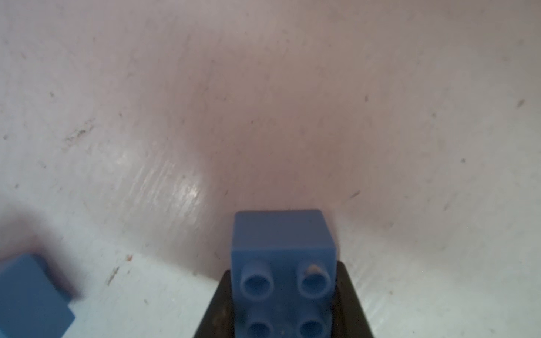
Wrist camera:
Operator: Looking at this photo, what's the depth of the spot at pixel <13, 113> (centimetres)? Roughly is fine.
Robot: 7 centimetres
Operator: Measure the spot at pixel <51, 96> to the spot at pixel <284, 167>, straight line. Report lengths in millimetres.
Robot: 77 millimetres
